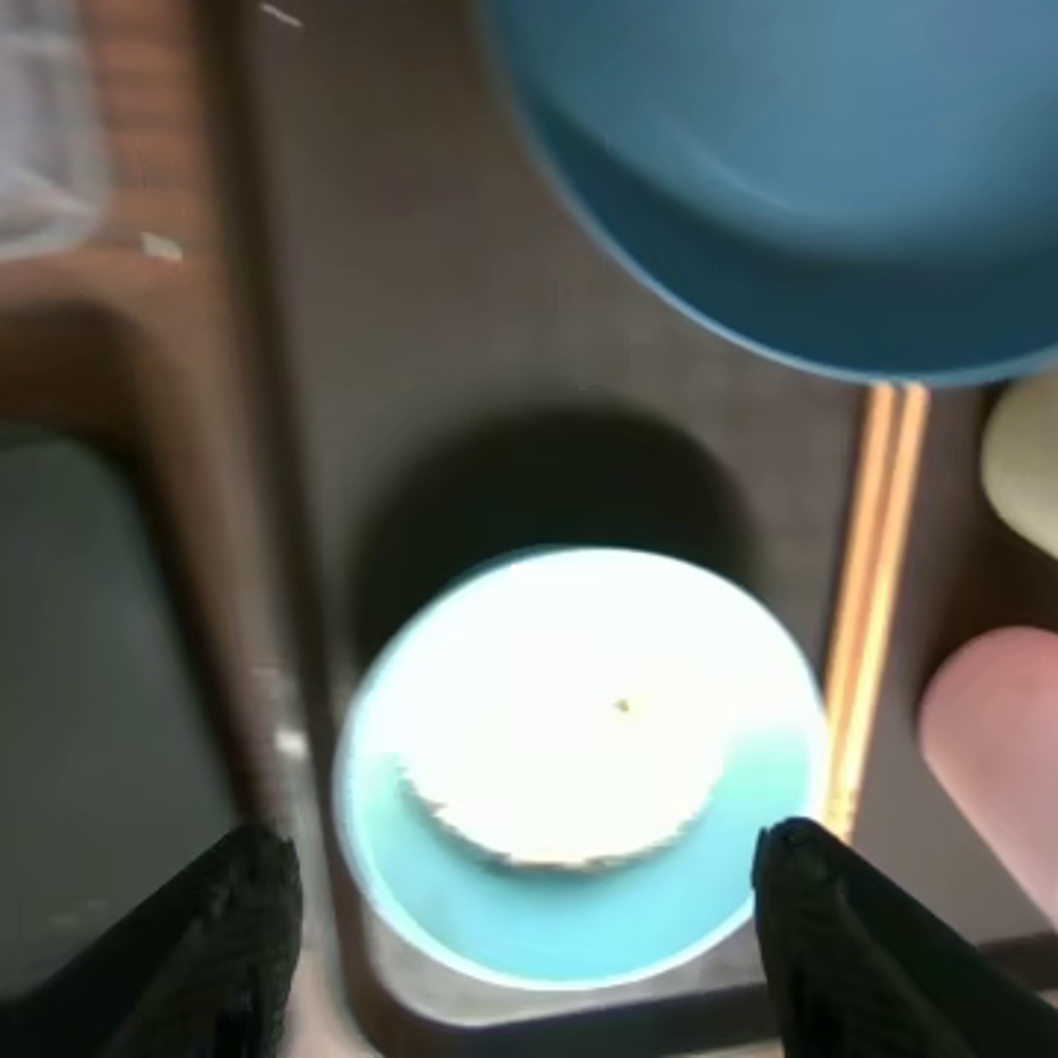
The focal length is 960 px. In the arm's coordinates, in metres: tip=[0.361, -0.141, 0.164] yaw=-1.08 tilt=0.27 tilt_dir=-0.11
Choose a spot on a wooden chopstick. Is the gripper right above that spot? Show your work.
Wooden chopstick: pixel (900, 439)
Spot straight below the gripper: (417, 513)
Error right in the picture ≈ 0.134 m
Error up in the picture ≈ 0.020 m
Picture right, in the arm's axes = (cos(yaw), sin(yaw)) = (cos(-1.08), sin(-1.08)) = (0.471, -0.882)
Picture up, in the arm's axes = (-sin(yaw), cos(yaw)) = (0.882, 0.471)
Move = error right · picture right + error up · picture up = 0.134 · (0.471, -0.882) + 0.020 · (0.882, 0.471) = (0.081, -0.109) m
New position = tip + move = (0.361, -0.141) + (0.081, -0.109) = (0.442, -0.250) m
Distance to move = √(0.081² + (-0.109)²) = 0.136 m
Lined up (within 0.02 m)? 0.136 ≥ 0.02, so no
